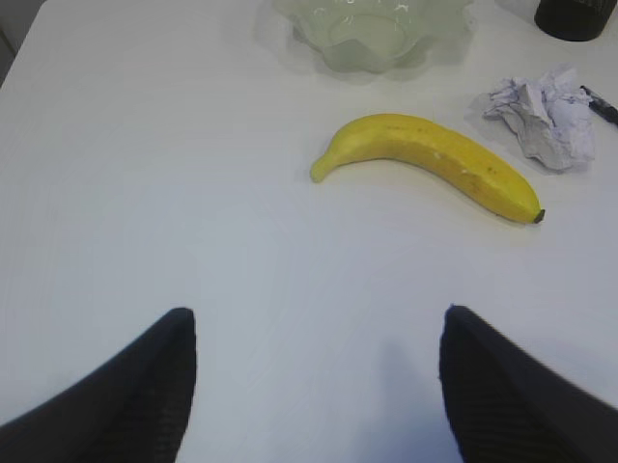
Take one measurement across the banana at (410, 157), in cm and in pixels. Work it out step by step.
Real span ≈ 16.7 cm
Edges: (331, 142), (526, 181)
Span in the image = √((526 − 331)² + (181 − 142)²) = 199 px
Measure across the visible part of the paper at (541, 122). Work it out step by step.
Real span ≈ 8.2 cm
Edges: (530, 79), (553, 168)
Span in the image = √((553 − 530)² + (168 − 79)²) = 92 px
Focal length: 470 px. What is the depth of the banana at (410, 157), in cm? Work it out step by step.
Distance = focal length × real span ÷ span in the image = 470 × 16.7 ÷ 199 = 39.4 cm
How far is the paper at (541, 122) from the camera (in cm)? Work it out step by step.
Distance = focal length × real span ÷ span in the image = 470 × 8.2 ÷ 92 = 41.9 cm
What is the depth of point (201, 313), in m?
0.358
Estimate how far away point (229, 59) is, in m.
0.545
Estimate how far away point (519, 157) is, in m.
0.451
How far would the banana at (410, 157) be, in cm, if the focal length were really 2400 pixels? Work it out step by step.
Distance = focal length × real span ÷ span in the image = 2400 × 16.7 ÷ 199 = 201.4 cm
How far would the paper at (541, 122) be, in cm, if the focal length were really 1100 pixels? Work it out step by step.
Distance = focal length × real span ÷ span in the image = 1100 × 8.2 ÷ 92 = 98.0 cm
